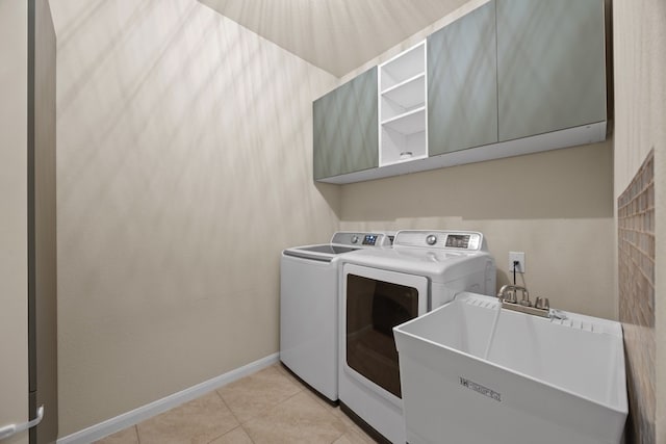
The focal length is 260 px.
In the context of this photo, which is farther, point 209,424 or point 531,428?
point 209,424

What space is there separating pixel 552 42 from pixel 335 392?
2097 millimetres

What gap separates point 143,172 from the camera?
1531 millimetres

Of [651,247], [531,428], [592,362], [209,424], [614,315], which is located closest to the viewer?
[651,247]

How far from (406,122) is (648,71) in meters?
1.48

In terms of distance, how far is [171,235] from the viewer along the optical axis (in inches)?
64.4

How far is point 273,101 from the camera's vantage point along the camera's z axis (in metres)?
2.09

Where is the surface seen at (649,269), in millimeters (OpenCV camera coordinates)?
(489, 74, 399)

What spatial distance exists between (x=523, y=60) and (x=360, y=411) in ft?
6.36

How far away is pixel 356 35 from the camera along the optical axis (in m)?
1.98

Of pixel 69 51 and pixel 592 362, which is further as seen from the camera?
pixel 69 51

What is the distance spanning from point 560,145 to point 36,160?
218 centimetres

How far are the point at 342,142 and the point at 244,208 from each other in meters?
0.93

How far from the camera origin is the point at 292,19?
1.83 metres

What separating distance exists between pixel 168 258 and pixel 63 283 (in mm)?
459

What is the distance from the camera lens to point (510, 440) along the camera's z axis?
0.59 metres

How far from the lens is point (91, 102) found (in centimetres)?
137

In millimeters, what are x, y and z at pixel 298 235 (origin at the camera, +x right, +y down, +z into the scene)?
(-304, 118, 2260)

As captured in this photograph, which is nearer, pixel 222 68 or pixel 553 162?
pixel 553 162

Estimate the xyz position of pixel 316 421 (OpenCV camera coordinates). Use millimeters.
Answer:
(-93, 1157, 1499)

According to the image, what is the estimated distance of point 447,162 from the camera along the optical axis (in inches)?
66.9

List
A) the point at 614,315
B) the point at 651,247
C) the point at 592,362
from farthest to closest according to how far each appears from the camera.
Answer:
the point at 614,315 → the point at 592,362 → the point at 651,247

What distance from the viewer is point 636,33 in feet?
1.65
